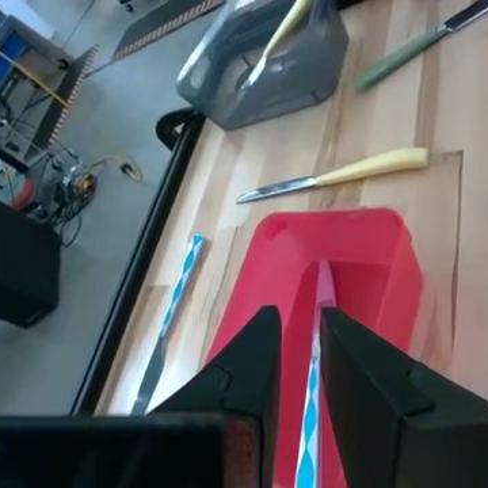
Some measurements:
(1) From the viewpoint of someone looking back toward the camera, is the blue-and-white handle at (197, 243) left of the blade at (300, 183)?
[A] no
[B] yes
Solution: [A]
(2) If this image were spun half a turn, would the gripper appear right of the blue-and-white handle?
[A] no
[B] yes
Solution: [A]
